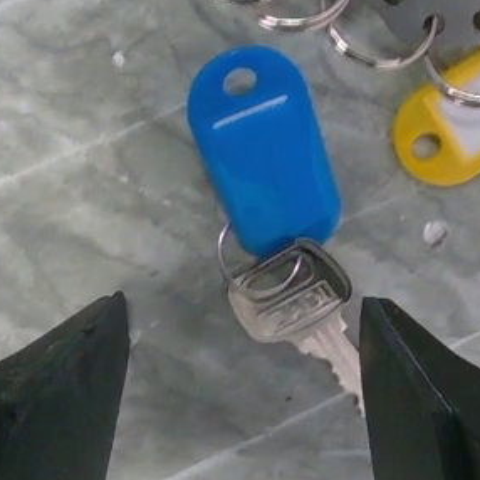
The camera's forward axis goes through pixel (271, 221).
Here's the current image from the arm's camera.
Query: Measured from the camera, what are the coordinates of the blue-tagged key along x right, y down, z forward? Please use cm.
Result: (-0.3, -1.6, 13.1)
Query: Locate the yellow tag in 3D relative to the camera. Output x, y, z in cm, where the axes are x right, y down, z forward.
Result: (3.7, -1.7, 14.8)
